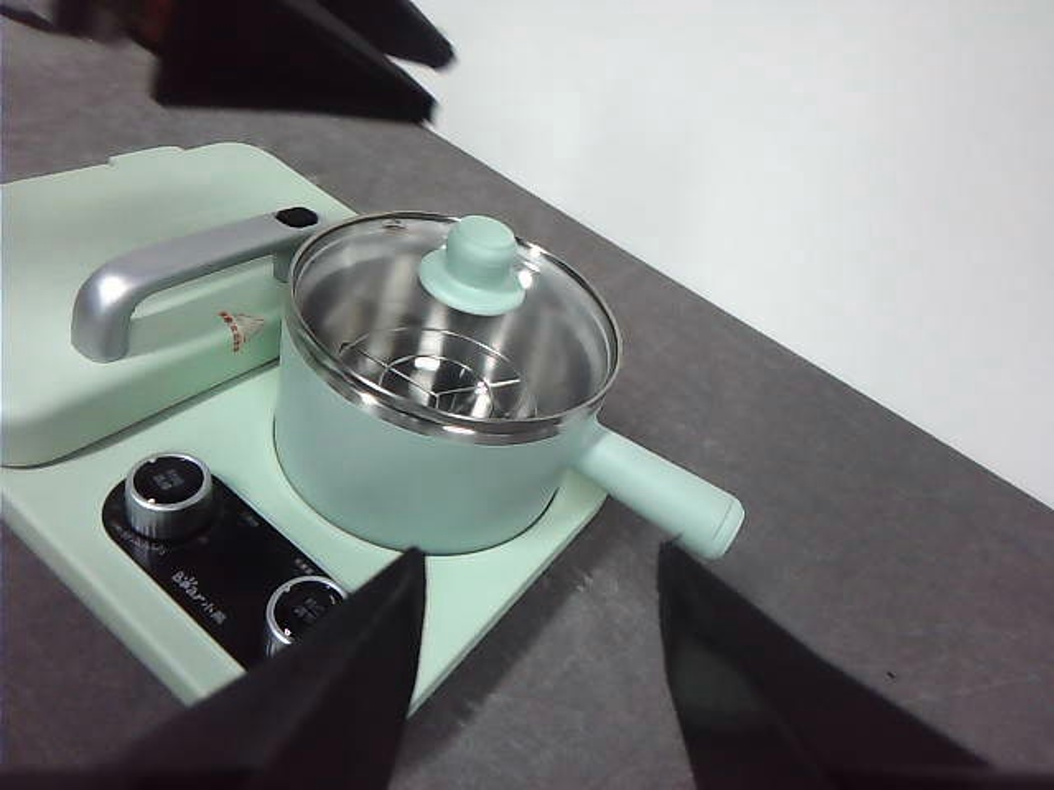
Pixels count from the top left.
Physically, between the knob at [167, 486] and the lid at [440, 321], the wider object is the lid.
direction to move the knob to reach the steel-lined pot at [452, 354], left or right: right
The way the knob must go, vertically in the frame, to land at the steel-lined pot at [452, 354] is up.
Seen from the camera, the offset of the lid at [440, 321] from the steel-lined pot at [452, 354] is 0.6 cm to the left, 1.8 cm up and 0.1 cm back.
